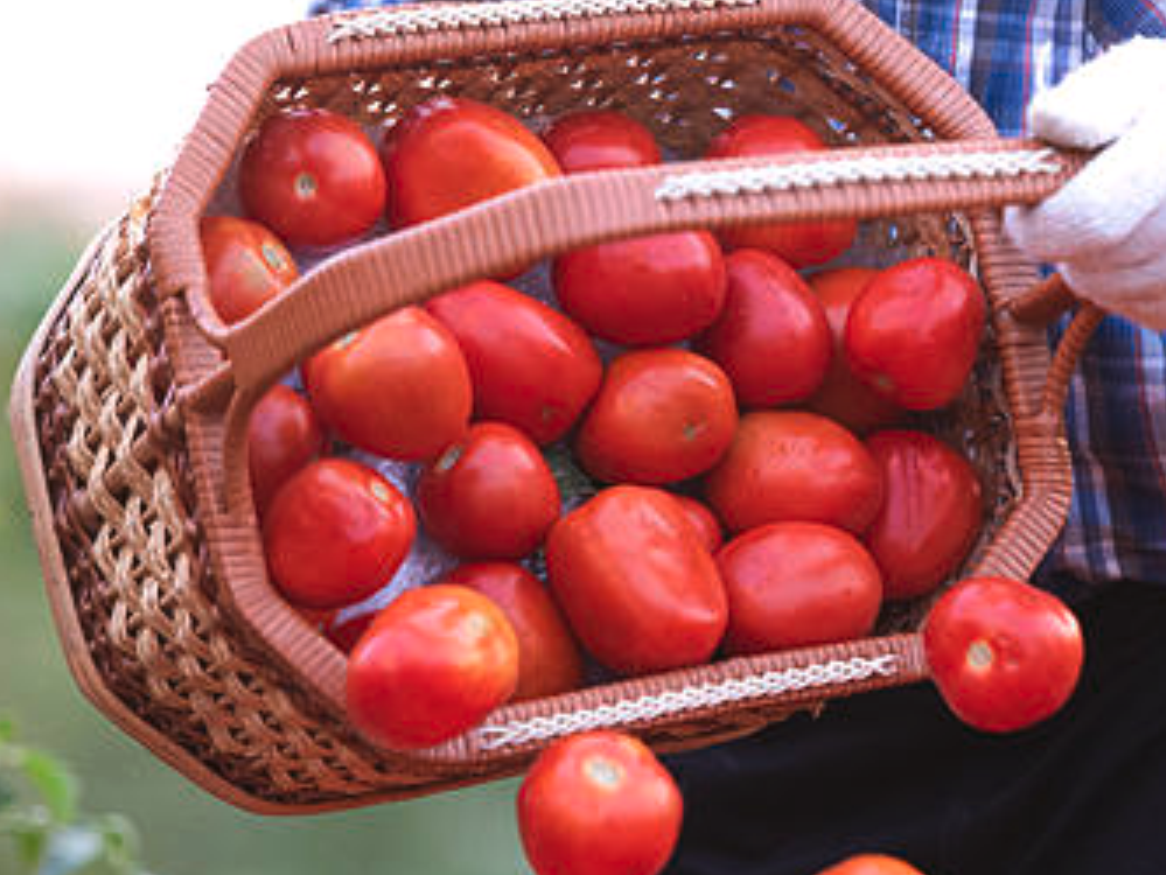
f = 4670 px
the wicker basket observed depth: 1.52 metres
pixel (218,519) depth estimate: 1.53 metres
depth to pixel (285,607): 1.54 metres
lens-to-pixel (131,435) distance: 1.55 metres
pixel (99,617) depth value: 1.59 metres
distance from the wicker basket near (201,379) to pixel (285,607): 0.08 metres
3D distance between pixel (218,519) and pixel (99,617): 0.09 metres
